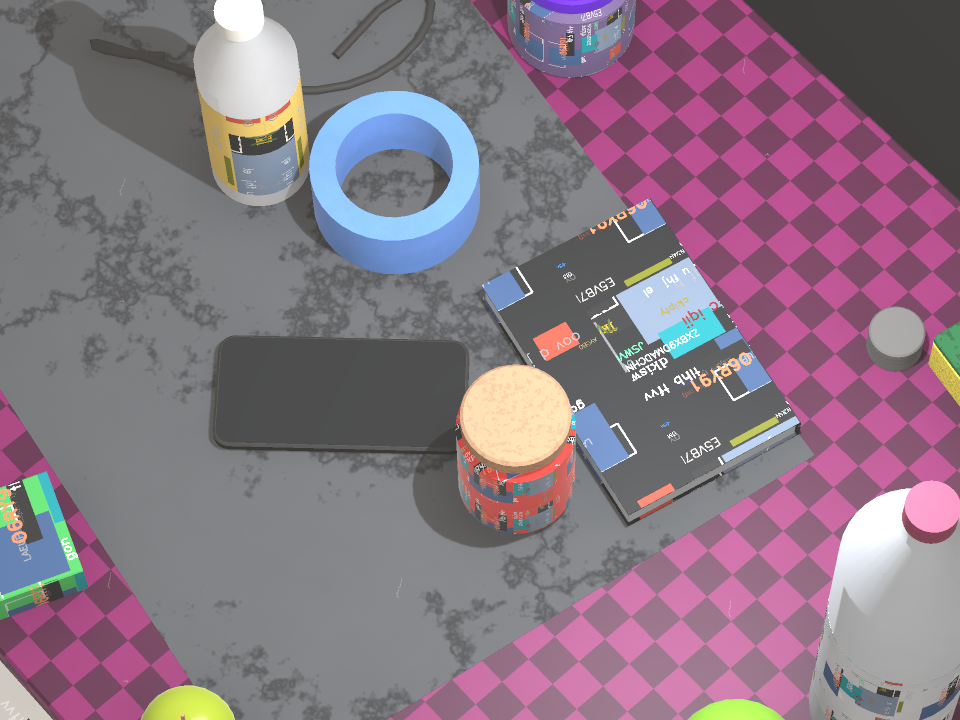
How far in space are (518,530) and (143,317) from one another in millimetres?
287

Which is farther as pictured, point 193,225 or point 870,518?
point 193,225

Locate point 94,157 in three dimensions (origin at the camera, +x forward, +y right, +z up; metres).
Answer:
(2.323, -0.255, 0.134)

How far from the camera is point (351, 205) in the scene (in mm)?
2251

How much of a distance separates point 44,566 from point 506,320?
1.094 ft

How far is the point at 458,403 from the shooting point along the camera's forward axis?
223.4 cm

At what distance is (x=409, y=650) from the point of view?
2173 millimetres

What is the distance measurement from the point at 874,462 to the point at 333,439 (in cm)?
34.3

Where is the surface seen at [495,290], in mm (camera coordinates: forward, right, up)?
(2256, 10, 45)

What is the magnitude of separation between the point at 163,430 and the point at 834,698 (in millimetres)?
469

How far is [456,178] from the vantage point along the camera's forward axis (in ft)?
7.409

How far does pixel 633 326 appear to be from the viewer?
2.244m

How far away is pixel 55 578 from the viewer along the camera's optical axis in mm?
2165

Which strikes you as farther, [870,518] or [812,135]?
[812,135]

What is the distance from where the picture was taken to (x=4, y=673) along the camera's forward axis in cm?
302.7

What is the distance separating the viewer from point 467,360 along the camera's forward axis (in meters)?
2.248

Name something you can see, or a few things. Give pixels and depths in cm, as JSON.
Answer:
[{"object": "book", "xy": [642, 360], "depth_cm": 223.4}, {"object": "bottle", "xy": [893, 612], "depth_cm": 192.0}]

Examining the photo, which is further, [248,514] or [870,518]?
[248,514]
